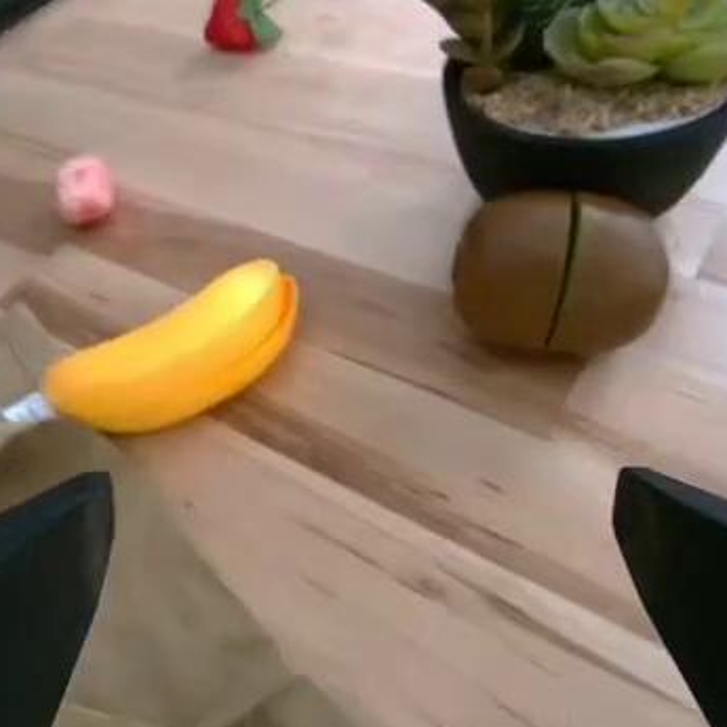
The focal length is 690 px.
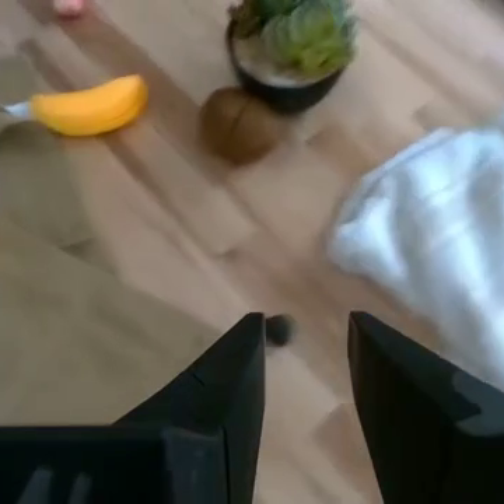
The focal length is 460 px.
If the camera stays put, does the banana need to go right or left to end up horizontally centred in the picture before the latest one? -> right
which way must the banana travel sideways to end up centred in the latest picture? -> right
